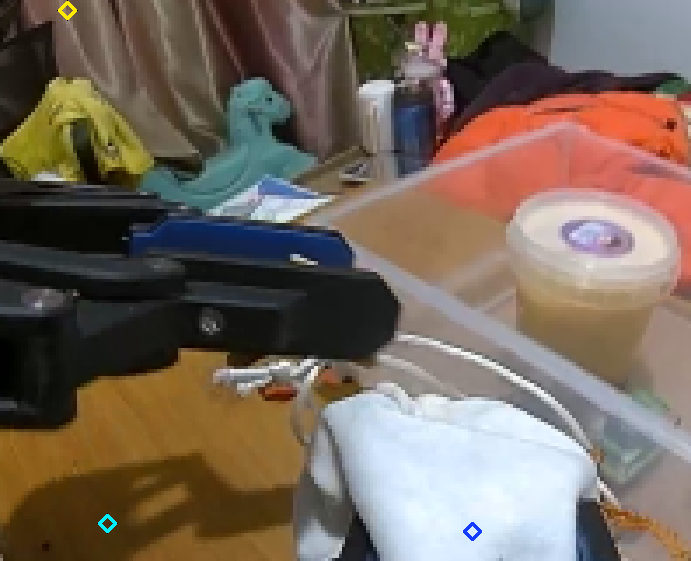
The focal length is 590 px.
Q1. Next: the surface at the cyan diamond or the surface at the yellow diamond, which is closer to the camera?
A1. The surface at the cyan diamond.

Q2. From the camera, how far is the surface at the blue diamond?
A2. Roughly 0.086 metres.

